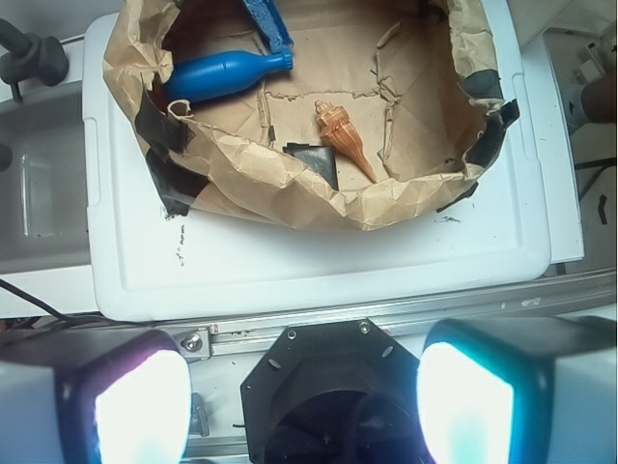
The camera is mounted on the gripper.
The surface at 437,262 has a depth from the camera of 28 centimetres.
The camera is separated from the surface at 371,241 by 28 centimetres.
A straight line from the surface at 137,187 to the surface at 101,93 would be 10 centimetres long.
The distance between the lens and the surface at 323,77 is 29 centimetres.
As the crow flies, the surface at 271,144 to the surface at 323,77 is 8 centimetres.
Measured from the camera, the surface at 101,93 is 28 centimetres away.
From the look of it, the surface at 449,229 is 28 centimetres from the camera.
The photo places the surface at 271,144 at a depth of 28 centimetres.
